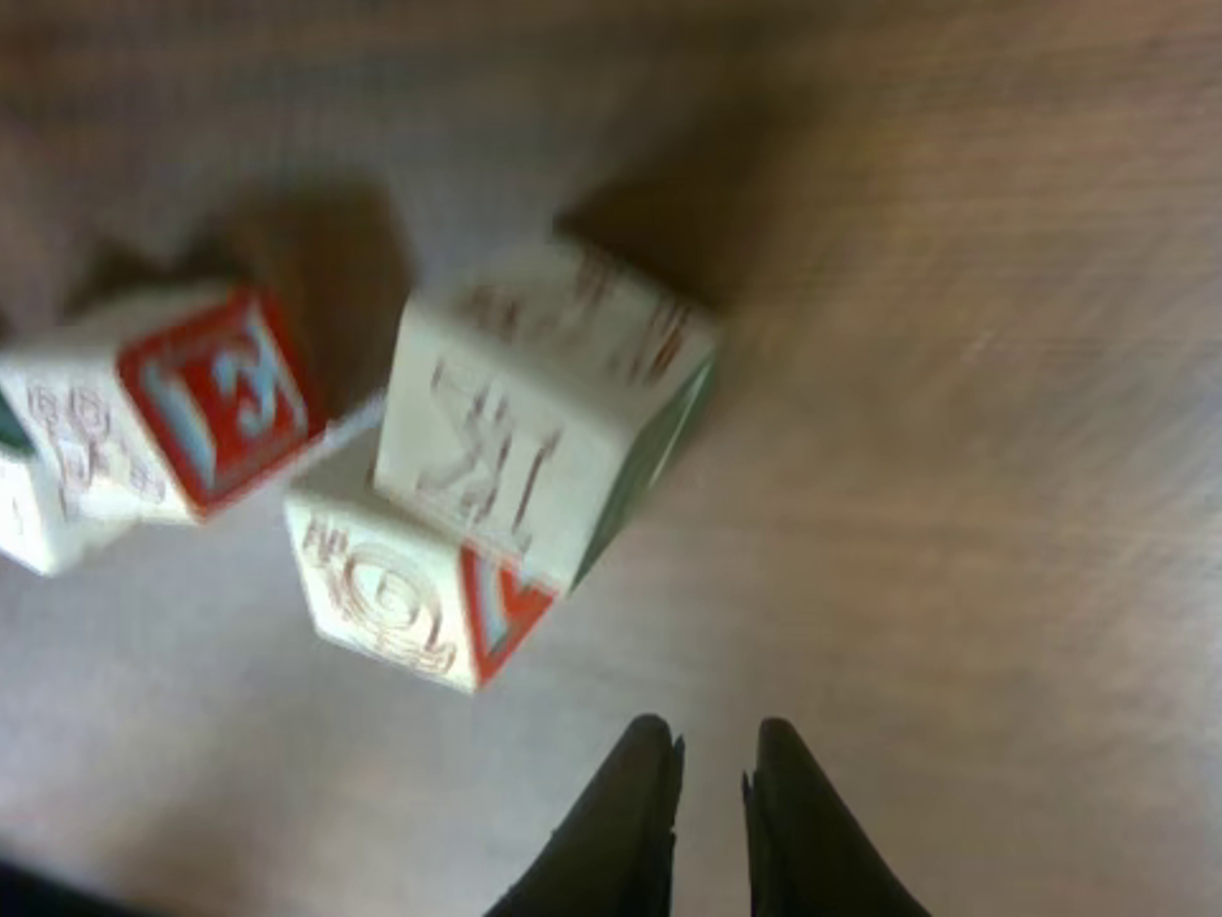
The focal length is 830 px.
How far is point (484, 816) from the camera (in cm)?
20.5
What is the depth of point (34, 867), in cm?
37.9
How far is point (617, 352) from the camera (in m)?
0.100
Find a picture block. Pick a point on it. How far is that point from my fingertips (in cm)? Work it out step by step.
Where the fingertips would meet: at (706, 759), depth ≈ 9.5 cm
Picture block: at (548, 383), depth ≈ 9.2 cm
Ahead = object depth - fingertip depth = 9.2 - 9.5 = -0.3 cm
Right of the fingertips ≈ -1.8 cm
Down from the fingertips ≈ -4.3 cm
Distance = √(ahead² + right² + down²) = √((-0.3)² + (-1.8)² + (-4.3)²) = 4.7 cm
